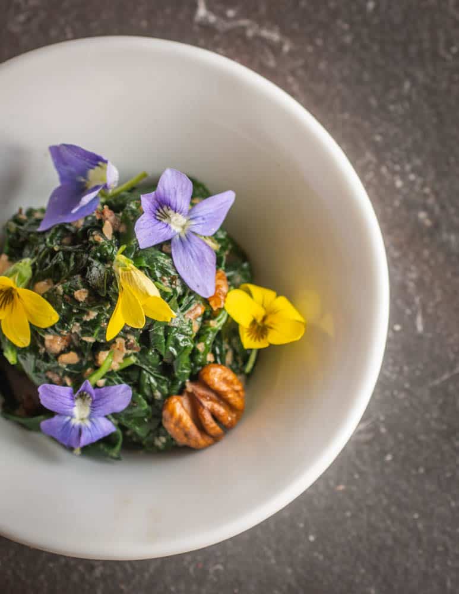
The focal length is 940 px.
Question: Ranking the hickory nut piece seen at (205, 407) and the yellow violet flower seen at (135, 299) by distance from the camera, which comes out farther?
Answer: I'd go with the hickory nut piece.

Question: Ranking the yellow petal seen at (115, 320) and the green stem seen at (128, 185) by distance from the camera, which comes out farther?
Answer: I'd go with the green stem.

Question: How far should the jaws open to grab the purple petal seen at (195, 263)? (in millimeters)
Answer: Best guess: 10 millimeters.

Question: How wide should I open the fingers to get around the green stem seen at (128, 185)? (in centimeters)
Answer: About 0.2 centimeters, judging by the image.

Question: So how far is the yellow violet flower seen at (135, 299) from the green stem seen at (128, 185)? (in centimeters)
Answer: Close to 5.2 centimeters.

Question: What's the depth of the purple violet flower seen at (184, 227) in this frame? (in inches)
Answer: 9.0 inches or so.

